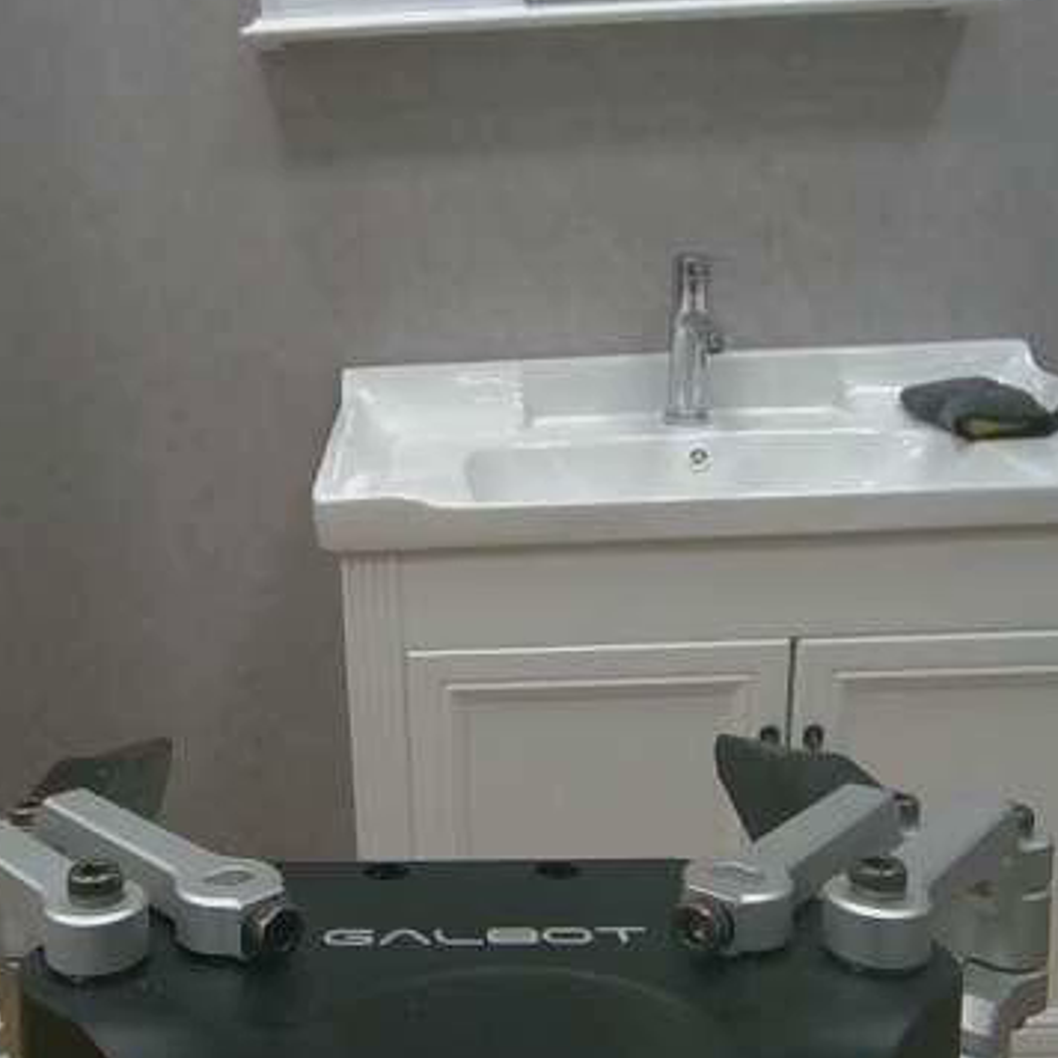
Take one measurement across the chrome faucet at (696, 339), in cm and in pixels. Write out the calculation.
Physical span ≈ 18.9 cm
Edges: (693, 424), (700, 255)
Span in the image = √((700 - 693)² + (424 - 255)²) = 169 px
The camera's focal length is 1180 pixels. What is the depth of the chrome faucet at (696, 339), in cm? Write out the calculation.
Depth = focal length · physical span / span in the image = 1180 · 18.9 / 169 = 132.0 cm
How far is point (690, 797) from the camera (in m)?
1.032
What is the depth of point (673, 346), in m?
1.313
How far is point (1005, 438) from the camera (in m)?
1.196
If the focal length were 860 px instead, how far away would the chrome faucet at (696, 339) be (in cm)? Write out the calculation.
Depth = focal length · physical span / span in the image = 860 · 18.9 / 169 = 96.2 cm
